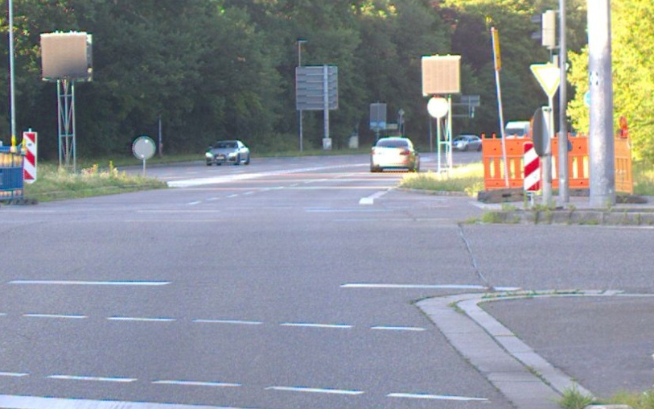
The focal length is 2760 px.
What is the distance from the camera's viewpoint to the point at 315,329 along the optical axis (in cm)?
1874

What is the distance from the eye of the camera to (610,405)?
1400 cm

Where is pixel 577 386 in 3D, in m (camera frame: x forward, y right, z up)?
(15.37, 1.38, -1.00)

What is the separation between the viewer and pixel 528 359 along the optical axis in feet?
56.0

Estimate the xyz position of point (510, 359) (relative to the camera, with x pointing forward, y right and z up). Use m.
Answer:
(17.01, 1.13, -0.94)

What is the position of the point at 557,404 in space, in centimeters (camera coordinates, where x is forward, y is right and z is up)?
(1447, 120, -104)

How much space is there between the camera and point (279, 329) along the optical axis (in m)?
18.8

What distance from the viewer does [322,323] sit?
19129 mm

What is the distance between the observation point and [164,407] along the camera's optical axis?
14.1 m

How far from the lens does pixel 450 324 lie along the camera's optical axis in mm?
19136

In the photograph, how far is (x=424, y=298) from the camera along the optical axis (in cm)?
2148

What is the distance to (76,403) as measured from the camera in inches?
565
